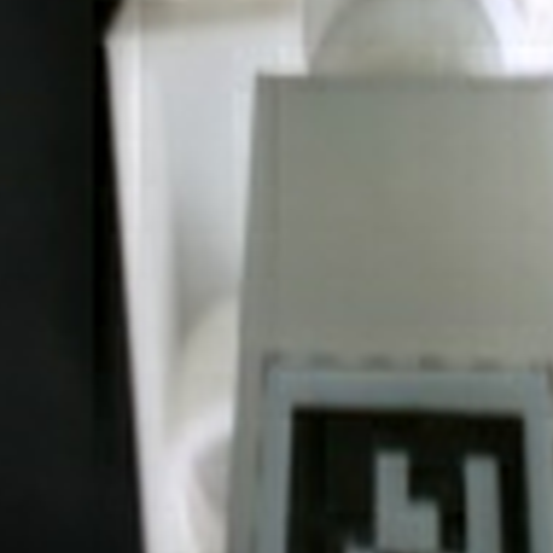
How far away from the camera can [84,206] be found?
184mm

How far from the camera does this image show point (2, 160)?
0.599 feet

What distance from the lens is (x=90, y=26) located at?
17.6 cm

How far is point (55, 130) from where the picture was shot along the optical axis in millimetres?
181

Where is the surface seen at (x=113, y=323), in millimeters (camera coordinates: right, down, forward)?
(-33, 5, 190)

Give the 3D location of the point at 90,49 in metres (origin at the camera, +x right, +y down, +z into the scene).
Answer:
(-0.036, -0.024, 0.177)

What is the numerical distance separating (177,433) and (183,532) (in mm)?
12

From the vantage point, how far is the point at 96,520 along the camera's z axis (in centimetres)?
20.0

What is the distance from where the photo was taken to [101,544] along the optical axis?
0.660 feet

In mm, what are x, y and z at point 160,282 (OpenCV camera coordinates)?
(-21, 1, 171)

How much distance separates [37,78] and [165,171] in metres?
0.03

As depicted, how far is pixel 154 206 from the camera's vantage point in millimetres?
169

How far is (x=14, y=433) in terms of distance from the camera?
0.20 meters

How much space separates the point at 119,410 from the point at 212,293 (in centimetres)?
2.5

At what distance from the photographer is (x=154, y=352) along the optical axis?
0.16 meters
